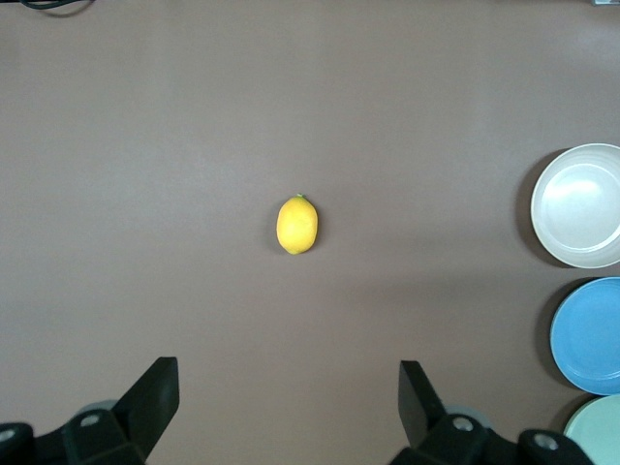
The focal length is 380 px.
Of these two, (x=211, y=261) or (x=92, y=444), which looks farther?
(x=211, y=261)

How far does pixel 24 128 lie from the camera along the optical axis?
60.5 cm

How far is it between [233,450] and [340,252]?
39.1 cm

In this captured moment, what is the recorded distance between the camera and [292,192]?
0.613 m

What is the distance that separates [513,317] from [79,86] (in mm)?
808

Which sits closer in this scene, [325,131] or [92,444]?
[92,444]

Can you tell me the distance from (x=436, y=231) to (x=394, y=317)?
159 millimetres

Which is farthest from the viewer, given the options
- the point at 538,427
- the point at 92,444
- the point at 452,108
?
the point at 538,427

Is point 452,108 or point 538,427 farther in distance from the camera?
point 538,427

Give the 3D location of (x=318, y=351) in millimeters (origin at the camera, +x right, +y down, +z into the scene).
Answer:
(9, 193, 632)

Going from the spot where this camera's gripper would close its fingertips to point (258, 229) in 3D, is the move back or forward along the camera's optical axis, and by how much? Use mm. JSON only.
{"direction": "forward", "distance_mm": 453}

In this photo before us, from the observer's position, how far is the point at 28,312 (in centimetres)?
62.8

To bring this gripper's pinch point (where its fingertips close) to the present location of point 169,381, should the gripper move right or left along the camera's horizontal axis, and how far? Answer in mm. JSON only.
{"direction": "left", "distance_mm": 44}

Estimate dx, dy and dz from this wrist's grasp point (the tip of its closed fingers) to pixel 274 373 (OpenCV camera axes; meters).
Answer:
(-0.055, 0.170, 0.471)

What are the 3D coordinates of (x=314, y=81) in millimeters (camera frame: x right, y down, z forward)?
(2, -248, 599)

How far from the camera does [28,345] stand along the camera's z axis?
63.2 centimetres

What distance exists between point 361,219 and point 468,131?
0.223 metres

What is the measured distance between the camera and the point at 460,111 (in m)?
0.601

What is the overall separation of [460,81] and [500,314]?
15.26 inches

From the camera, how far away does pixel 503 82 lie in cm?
59.8

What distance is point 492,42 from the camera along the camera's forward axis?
593mm

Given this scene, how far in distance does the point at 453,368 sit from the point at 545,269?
22.5 centimetres

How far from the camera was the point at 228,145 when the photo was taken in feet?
1.990

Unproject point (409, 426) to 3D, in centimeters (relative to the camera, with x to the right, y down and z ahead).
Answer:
(3.5, 6.8, 13.4)

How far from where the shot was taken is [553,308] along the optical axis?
0.626 m

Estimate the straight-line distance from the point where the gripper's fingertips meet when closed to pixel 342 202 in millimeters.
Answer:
468

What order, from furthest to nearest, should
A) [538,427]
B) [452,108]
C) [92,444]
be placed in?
[538,427] > [452,108] > [92,444]
